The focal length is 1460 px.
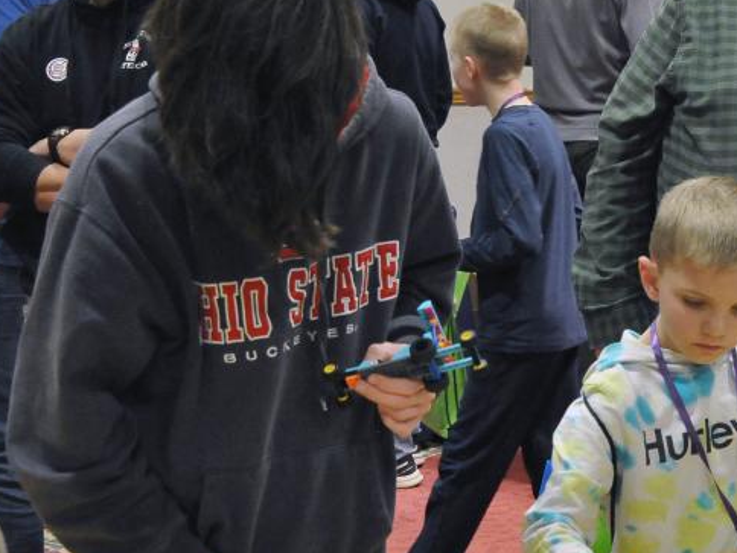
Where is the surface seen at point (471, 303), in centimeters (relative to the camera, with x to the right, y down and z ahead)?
(44, 12, 624)

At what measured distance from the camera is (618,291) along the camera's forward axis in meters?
3.06

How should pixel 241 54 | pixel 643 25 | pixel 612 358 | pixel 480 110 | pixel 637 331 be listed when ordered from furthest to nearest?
pixel 480 110
pixel 643 25
pixel 637 331
pixel 612 358
pixel 241 54

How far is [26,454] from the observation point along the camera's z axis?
6.49 ft

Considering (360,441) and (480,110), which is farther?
(480,110)

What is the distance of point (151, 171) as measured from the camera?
195 centimetres

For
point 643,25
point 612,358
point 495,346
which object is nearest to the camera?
point 612,358

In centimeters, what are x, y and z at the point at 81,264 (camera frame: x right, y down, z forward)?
(-37, -1, 192)

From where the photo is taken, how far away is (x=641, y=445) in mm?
2265

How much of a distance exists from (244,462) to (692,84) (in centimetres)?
144

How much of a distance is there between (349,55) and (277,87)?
0.41 feet

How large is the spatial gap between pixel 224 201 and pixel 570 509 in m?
0.73

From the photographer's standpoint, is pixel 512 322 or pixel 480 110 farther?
pixel 480 110

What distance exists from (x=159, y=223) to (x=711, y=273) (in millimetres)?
863

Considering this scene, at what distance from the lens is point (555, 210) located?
465cm

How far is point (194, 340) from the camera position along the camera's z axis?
6.49ft

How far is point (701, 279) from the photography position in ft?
7.41

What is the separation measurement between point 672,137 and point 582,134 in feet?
8.14

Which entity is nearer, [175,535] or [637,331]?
[175,535]

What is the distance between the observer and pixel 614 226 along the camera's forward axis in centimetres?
311

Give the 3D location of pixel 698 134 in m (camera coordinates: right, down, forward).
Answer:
(0.68, -0.29, 2.97)

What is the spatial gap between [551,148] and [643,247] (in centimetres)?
153

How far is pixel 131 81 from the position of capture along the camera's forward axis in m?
3.05
